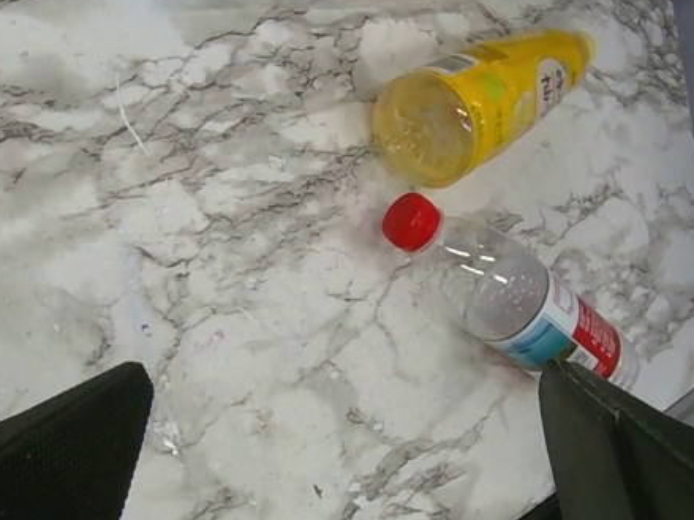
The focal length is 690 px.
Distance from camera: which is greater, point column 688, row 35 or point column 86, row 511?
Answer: point column 688, row 35
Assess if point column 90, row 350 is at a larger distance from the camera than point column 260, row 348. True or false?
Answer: false
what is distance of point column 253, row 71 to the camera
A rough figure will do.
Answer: ~38 centimeters
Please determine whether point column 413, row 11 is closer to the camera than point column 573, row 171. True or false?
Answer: true
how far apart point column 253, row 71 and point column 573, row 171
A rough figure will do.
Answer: ~29 centimeters
